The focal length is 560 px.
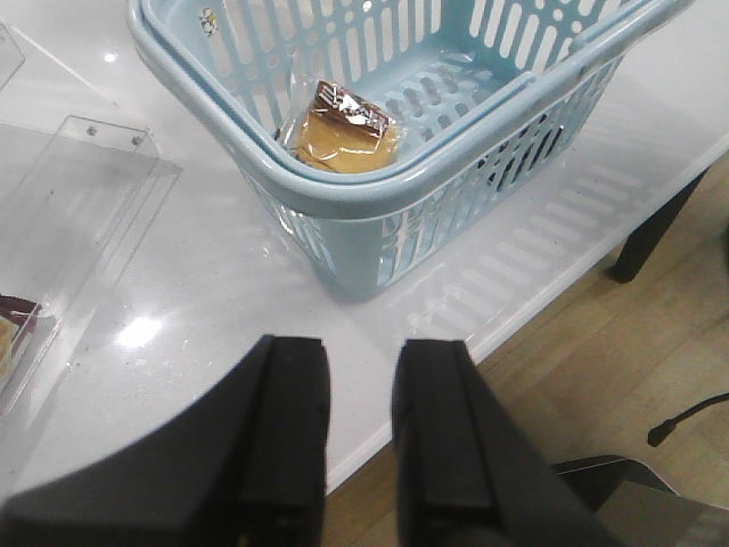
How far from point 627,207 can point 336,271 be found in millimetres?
250

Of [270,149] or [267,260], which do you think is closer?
[270,149]

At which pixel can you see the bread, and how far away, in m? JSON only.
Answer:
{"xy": [342, 129], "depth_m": 0.427}

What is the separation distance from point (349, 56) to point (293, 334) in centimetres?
24.2

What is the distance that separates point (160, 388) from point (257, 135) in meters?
0.224

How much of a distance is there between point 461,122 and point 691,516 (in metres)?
0.670

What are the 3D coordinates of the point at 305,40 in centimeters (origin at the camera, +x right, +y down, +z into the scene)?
(-4.7, -16.4, 44.2)

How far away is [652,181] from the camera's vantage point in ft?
1.560

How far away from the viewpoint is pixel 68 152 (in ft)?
1.695

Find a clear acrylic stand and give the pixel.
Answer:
(79, 195)

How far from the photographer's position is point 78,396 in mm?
402

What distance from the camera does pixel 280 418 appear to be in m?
0.087

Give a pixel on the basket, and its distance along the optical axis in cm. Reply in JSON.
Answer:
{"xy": [342, 204], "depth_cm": 25.2}

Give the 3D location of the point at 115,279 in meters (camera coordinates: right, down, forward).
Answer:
(-0.199, 0.025, 0.448)

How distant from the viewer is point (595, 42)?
295mm

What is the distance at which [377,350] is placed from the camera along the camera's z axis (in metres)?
0.412

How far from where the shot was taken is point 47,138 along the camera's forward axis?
1.729 feet

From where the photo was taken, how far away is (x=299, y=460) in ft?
0.255

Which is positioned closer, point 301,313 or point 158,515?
point 158,515

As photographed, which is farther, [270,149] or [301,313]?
[301,313]
